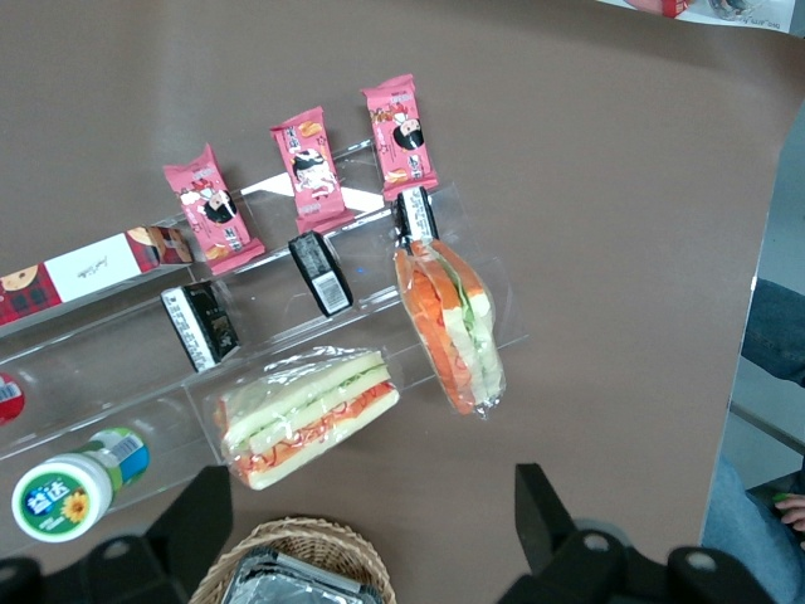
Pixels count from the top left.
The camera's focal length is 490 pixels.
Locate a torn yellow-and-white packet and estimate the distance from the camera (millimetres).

Not in this picture.

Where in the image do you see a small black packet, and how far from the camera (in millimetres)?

x=415, y=214, 414 mm

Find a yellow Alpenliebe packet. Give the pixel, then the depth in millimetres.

Not in view.

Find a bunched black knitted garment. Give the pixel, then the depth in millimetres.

Not in frame.

